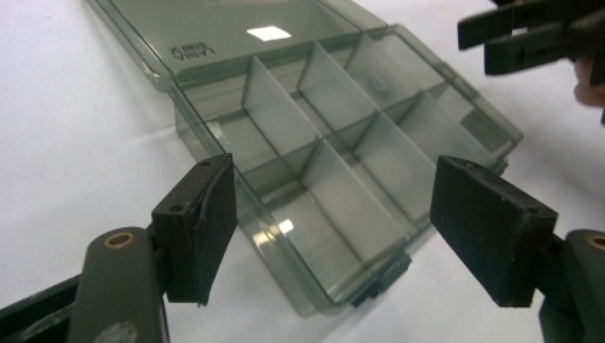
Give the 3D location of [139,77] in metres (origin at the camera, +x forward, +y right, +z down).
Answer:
(0.193, -0.103, -0.059)

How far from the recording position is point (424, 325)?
163 millimetres

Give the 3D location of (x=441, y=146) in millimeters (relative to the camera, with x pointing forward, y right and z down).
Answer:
(215, 97, -18)

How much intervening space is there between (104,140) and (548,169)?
34.8cm

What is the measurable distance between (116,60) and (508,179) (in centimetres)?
30.3

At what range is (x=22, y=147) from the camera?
14.9cm

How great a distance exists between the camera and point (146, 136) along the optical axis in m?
0.173

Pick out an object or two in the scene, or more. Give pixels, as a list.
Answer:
- clear plastic box (267, 33)

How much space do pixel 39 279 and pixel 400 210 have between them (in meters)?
0.186

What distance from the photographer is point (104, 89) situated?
18.2 cm

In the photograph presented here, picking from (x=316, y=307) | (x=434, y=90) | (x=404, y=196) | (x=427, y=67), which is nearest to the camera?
(x=316, y=307)

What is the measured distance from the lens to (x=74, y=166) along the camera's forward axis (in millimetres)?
152

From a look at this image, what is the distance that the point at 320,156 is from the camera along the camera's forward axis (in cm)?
16.2

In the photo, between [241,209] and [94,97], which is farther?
[94,97]

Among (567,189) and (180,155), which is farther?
(567,189)

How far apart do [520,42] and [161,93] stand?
22.1 centimetres

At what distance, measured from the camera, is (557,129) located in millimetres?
322

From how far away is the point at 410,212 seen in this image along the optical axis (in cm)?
19.6
